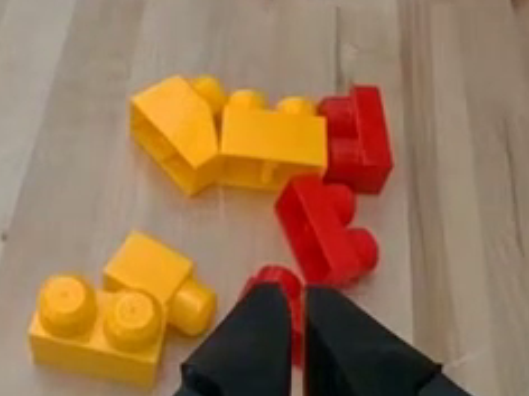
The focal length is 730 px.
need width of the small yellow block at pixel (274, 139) 6.3 centimetres
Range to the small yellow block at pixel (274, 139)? 43.2 centimetres
